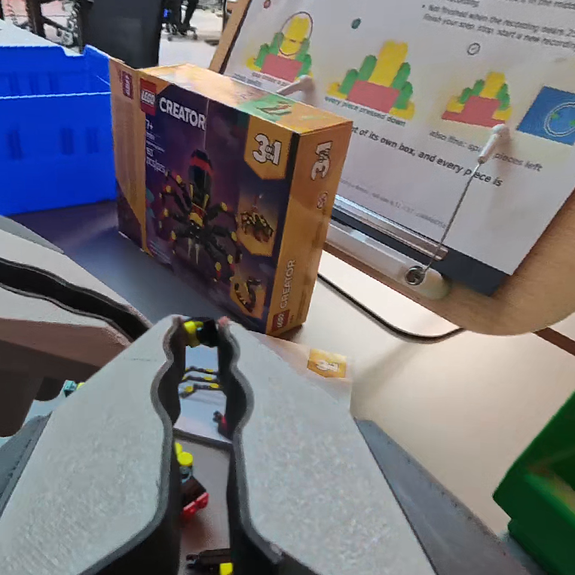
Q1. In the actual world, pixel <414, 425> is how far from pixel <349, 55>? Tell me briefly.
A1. They're about 25.7 centimeters apart.

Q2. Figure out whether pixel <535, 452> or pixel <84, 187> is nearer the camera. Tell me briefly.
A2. Pixel <535, 452> is nearer the lens.

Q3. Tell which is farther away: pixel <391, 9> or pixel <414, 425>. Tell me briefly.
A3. Pixel <391, 9>, it's more distant.

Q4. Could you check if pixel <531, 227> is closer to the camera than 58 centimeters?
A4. Yep.

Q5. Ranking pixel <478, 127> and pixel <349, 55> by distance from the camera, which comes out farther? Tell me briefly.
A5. Pixel <349, 55> is more distant.

